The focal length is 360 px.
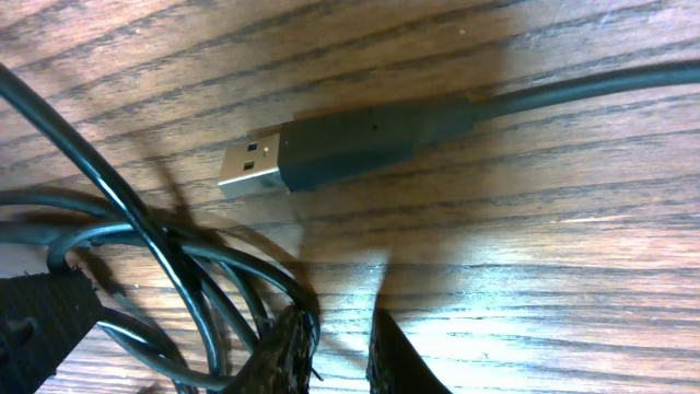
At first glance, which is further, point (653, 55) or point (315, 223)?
point (315, 223)

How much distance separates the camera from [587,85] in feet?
0.219

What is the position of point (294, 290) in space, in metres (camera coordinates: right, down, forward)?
(-0.014, 0.025, 0.094)

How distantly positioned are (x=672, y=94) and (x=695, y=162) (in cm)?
1.5

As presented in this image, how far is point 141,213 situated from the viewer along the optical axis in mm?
87

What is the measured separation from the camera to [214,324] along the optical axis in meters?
0.102

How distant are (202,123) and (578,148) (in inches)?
3.20

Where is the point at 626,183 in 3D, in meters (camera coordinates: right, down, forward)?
(0.058, -0.002, 0.073)

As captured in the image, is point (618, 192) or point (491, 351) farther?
point (491, 351)

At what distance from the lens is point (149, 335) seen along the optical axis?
0.111 meters

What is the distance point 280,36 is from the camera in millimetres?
72

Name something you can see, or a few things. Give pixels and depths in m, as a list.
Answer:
- silver-tipped plug (327, 148): 0.072 m

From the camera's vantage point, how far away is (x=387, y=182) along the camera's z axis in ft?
0.265

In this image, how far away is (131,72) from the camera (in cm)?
8.0

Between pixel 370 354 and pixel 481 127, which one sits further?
pixel 370 354

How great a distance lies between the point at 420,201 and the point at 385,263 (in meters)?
0.019

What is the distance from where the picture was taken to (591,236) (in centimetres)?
7.8
